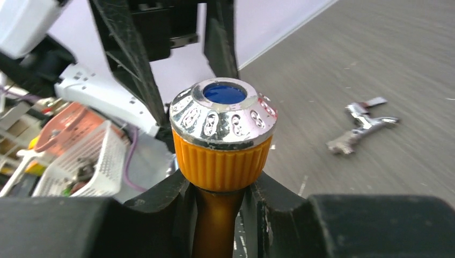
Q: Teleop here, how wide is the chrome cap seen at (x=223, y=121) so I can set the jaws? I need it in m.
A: 0.038
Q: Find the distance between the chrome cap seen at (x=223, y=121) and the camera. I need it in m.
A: 0.074
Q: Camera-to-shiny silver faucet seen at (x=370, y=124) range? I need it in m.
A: 0.376
